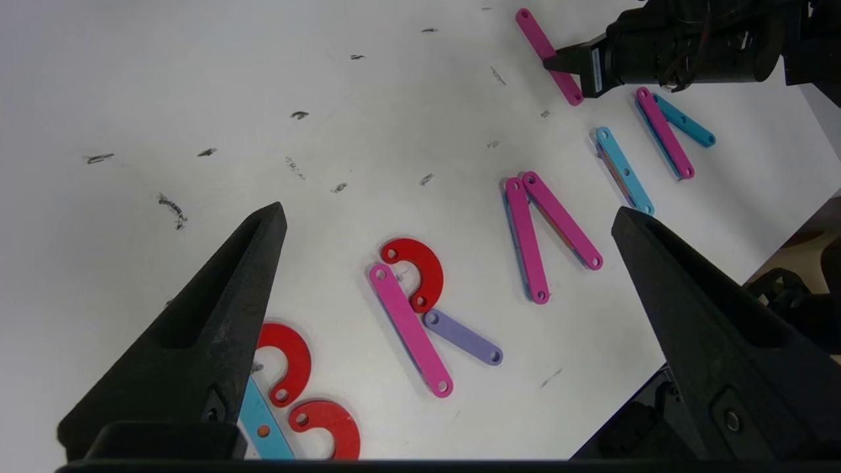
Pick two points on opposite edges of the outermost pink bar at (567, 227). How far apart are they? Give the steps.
Physical size ≈ 13.0 cm
Endpoints: (524, 173), (599, 267)
Apparent size = √((599 − 524)² + (267 − 173)²) = 120 px
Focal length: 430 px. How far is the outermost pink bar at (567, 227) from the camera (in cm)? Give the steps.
Depth = focal length × physical size ÷ apparent size = 430 × 13.0 ÷ 120 = 46.6 cm
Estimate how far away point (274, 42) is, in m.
0.395
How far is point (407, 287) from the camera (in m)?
0.390
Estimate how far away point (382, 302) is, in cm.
37.8
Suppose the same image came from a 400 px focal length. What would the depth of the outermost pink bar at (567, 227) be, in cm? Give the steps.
Depth = focal length × physical size ÷ apparent size = 400 × 13.0 ÷ 120 = 43.3 cm
